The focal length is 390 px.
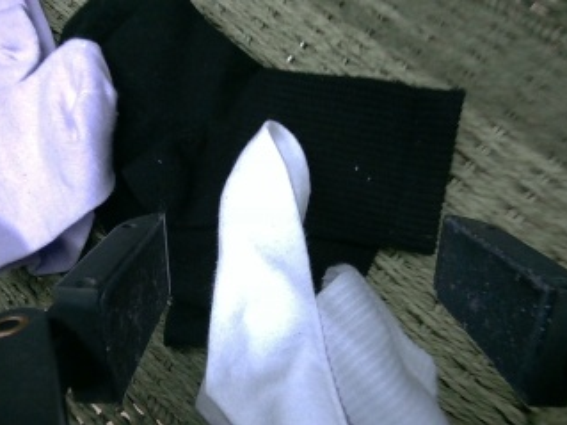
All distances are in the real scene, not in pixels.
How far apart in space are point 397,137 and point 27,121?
0.549ft

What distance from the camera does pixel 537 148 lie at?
17.5 cm

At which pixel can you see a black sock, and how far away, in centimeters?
(354,152), 17.0 centimeters

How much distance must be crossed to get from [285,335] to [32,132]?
144 mm

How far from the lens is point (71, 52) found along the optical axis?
171 mm

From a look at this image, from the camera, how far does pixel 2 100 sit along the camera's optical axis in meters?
0.177

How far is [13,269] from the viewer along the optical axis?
0.561ft

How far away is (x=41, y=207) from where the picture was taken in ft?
0.538

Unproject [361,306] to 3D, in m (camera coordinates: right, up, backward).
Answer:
(0.028, -0.034, -0.140)

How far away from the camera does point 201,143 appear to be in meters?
0.178

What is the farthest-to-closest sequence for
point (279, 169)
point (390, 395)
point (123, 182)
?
point (123, 182) → point (279, 169) → point (390, 395)

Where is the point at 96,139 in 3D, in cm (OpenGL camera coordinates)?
(-8.0, 3.1, -16.3)

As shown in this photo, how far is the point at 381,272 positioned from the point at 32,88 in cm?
18.4

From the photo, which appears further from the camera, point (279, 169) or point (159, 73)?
point (159, 73)

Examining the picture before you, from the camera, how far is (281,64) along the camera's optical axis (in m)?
0.196

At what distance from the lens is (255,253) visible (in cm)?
15.2

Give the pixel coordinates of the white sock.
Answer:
(274, 301)

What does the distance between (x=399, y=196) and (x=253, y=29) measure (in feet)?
0.376

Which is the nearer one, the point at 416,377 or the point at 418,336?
the point at 416,377
